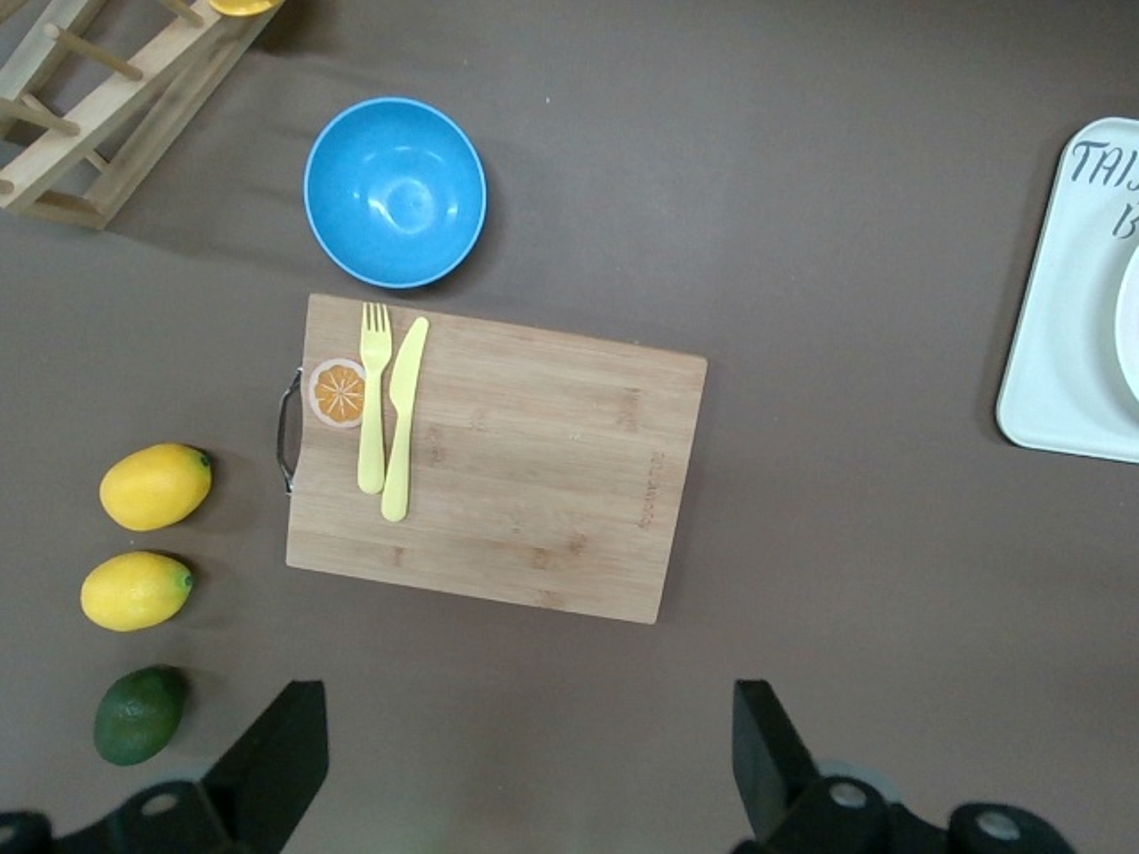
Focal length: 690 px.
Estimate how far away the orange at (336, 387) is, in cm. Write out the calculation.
Actual span ~ 5.6 cm
Edge pixels: (336, 358), (336, 426)
Span in the image = 426 - 358 = 68 px
Distance from the camera = focal length * actual span / span in the image = 690 * 5.6 / 68 = 56.8 cm
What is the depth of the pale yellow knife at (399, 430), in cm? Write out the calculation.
Actual span ~ 16.7 cm
Edge pixels: (389, 520), (412, 324)
Span in the image = sqrt((412 - 389)**2 + (520 - 324)**2) = 197 px
Distance from the camera = focal length * actual span / span in the image = 690 * 16.7 / 197 = 58.5 cm
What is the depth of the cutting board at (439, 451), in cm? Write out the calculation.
Actual span ~ 32.5 cm
Edge pixels: (303, 429), (682, 492)
Span in the image = sqrt((682 - 303)**2 + (492 - 429)**2) = 384 px
Distance from the camera = focal length * actual span / span in the image = 690 * 32.5 / 384 = 58.4 cm
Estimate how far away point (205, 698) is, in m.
0.64
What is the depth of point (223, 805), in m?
0.11
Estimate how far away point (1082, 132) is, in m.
0.55
